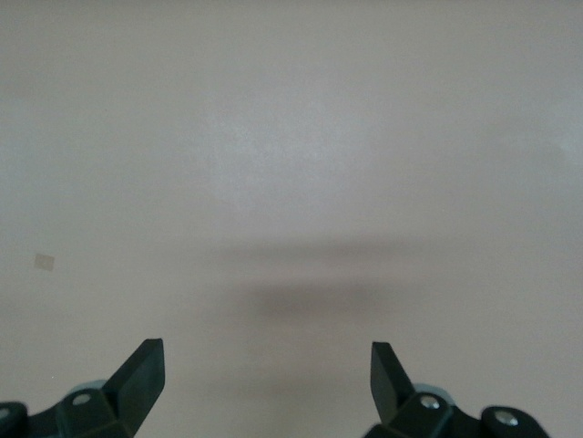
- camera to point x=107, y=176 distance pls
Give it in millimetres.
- 552 millimetres.
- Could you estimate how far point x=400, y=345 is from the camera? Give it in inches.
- 22.8 inches.
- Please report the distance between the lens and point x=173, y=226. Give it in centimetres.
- 55.9 centimetres.
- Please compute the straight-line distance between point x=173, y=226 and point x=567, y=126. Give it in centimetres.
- 64.0 centimetres.
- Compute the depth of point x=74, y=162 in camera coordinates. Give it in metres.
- 0.551 metres.
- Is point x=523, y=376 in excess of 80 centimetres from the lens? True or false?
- False.
